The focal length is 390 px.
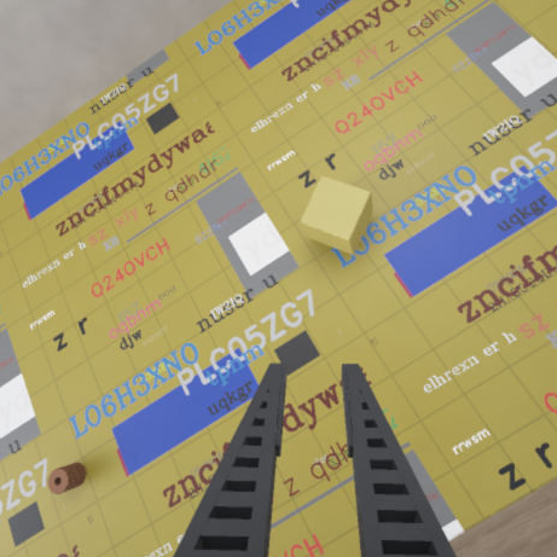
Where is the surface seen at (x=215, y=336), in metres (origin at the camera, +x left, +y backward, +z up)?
(0.055, -0.351, -0.051)

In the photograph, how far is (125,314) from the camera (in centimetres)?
37.9

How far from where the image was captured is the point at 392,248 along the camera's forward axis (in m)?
0.33

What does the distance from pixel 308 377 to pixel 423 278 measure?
0.12m

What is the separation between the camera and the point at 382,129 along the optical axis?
35.0 centimetres

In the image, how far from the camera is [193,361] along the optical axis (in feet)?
1.15

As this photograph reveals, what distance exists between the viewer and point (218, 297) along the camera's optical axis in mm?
358

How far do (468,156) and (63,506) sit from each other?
1.518 feet

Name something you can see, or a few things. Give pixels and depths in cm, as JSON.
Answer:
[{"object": "block", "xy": [337, 214], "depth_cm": 30.0}, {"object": "gear", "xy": [67, 477], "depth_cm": 33.6}]

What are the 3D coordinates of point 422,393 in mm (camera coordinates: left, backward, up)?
(-110, -297, -88)

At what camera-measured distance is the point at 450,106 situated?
1.108 ft

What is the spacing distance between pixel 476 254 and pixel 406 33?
0.23m

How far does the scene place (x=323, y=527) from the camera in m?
0.30

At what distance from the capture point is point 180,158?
0.40 meters
